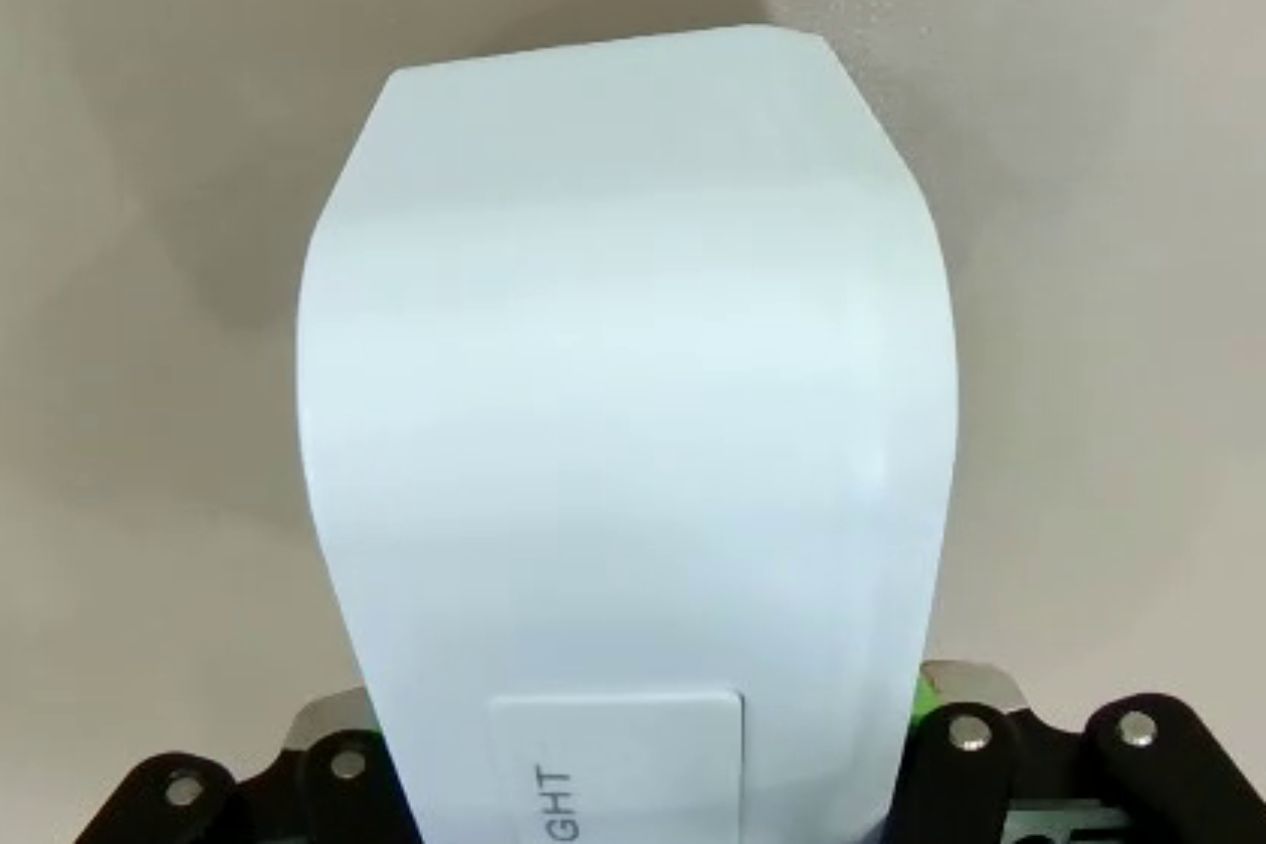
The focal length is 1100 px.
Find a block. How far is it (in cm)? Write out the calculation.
Location: (631, 423)
Edge pixels: (318, 531), (949, 486)
Span in pixels = sqrt((949 - 318)^2 + (531 - 486)^2) = 633 px
Real span ≈ 4.6 cm
Distance from the camera = focal length * real span / span in pixels = 1100 * 4.6 / 633 = 8.0 cm
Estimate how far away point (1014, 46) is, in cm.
13.3
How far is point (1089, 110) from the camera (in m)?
0.137
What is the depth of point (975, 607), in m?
0.185
